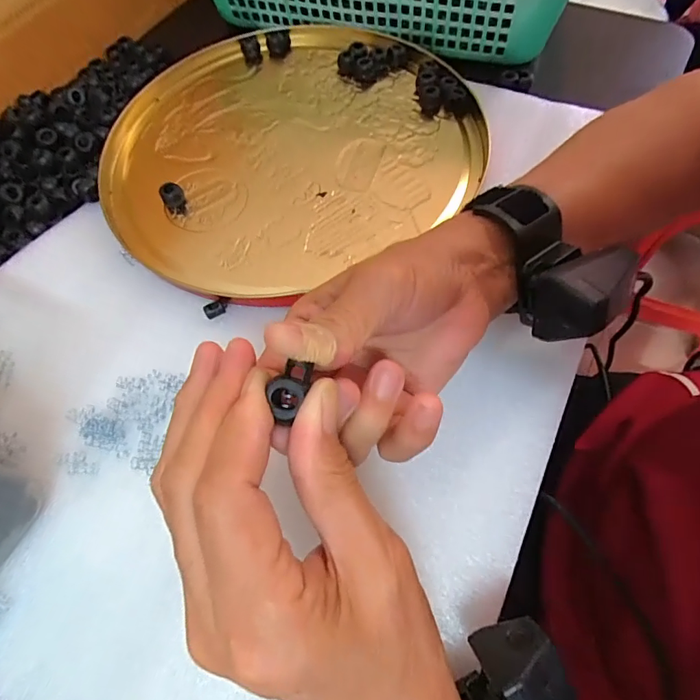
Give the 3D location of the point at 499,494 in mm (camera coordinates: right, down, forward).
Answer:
(80, 77, 243)

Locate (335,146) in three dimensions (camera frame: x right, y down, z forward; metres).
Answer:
(-0.011, -0.162, 0.363)

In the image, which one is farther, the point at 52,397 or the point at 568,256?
the point at 52,397

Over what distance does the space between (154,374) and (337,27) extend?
0.367 metres

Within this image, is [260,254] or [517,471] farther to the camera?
[260,254]

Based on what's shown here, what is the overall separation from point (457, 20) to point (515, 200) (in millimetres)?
258

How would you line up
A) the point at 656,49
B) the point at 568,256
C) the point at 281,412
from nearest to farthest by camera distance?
the point at 281,412
the point at 568,256
the point at 656,49

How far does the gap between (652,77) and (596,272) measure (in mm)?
461

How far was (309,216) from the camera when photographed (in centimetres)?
33.4

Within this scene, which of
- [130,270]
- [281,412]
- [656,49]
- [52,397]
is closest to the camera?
[281,412]

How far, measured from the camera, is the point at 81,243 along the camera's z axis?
33.0 cm

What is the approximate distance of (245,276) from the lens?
1.022 ft

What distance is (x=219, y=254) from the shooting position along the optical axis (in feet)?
1.057

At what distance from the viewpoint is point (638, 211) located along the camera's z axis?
0.892 ft

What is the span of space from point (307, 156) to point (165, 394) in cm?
21.4

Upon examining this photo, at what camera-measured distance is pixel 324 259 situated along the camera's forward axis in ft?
1.035

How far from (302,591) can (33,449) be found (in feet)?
0.716

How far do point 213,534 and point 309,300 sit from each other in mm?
108

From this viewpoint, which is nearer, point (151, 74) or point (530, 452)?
point (530, 452)

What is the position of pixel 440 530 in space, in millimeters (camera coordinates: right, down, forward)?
(47, 94, 237)

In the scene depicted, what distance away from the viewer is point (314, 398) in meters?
0.148

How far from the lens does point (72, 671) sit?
215mm

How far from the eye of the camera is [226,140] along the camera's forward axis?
0.381 metres
